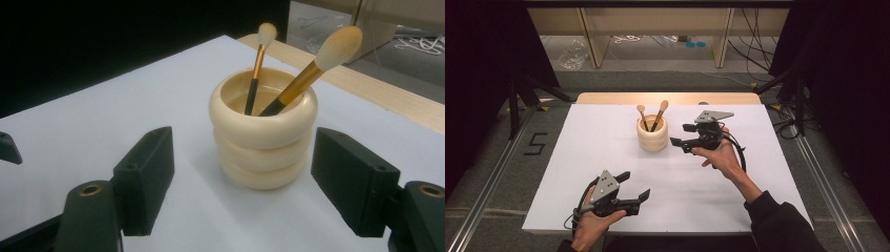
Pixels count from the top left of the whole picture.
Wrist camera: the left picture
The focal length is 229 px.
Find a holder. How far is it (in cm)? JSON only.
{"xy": [264, 130], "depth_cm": 18.5}
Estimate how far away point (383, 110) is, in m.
0.319
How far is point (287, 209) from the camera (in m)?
0.230
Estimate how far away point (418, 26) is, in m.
1.263
